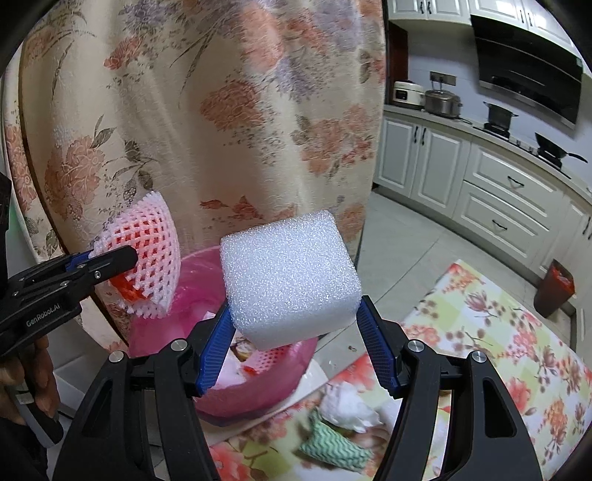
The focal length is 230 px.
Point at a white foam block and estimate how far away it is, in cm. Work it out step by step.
Location: (291, 278)
Edge pixels: (227, 297), (352, 264)
Size in pixels = √((352 - 227)² + (297 - 264)²) = 129 px
Physical size ≈ 6.6 cm
Depth = focal length × physical size / size in pixels = 230 × 6.6 / 129 = 11.8 cm
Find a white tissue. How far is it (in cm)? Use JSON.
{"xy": [342, 406], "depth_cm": 18.6}
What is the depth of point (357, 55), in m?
0.32
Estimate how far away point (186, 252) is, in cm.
33.9
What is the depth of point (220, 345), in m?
0.09
